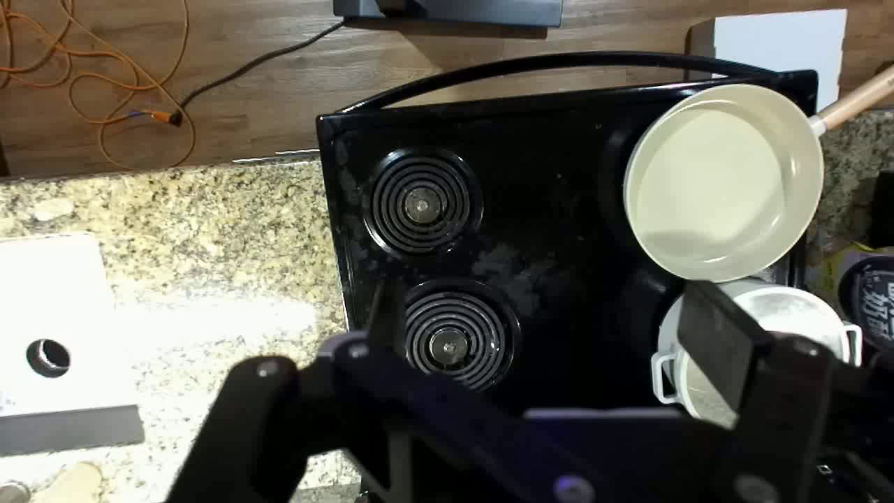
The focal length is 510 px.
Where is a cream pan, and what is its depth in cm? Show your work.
Location: (719, 181)
Edges: (753, 84), (772, 263)
Apparent span = sqrt((772 - 753)^2 + (263 - 84)^2) = 180 px
True span ≈ 26.6 cm
Distance = focal length * true span / apparent span = 510 * 26.6 / 180 = 75.4 cm
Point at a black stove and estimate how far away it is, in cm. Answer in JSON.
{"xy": [559, 209], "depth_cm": 80.3}
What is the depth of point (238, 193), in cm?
80.5
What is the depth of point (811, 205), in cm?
75.9
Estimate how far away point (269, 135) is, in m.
1.606
